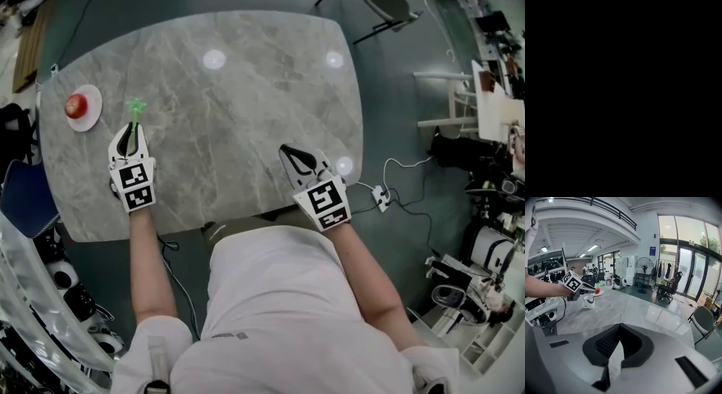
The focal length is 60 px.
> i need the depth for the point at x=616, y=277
9.4 feet
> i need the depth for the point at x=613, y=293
2.2 feet
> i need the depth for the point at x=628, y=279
10.8 feet
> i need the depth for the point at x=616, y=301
1.7 feet
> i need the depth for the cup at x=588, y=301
1.2 feet
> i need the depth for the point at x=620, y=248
10.8 feet
